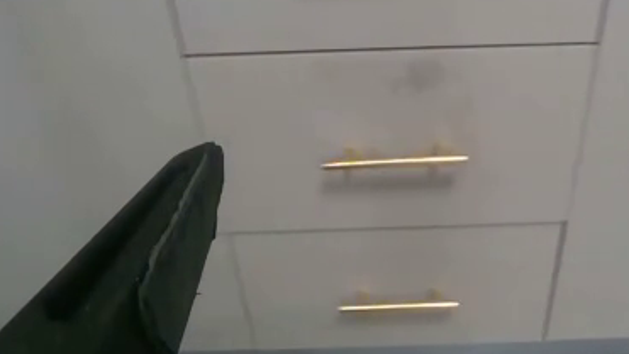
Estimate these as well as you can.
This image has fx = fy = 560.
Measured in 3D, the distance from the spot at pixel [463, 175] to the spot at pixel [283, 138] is 20.1 centimetres.
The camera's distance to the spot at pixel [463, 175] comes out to 60.2 centimetres.
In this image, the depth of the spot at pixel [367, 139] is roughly 58.6 centimetres.
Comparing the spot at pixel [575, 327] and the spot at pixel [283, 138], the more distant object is the spot at pixel [575, 327].
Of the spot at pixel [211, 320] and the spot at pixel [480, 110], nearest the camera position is the spot at pixel [480, 110].
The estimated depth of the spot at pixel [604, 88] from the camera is 52.6 centimetres.
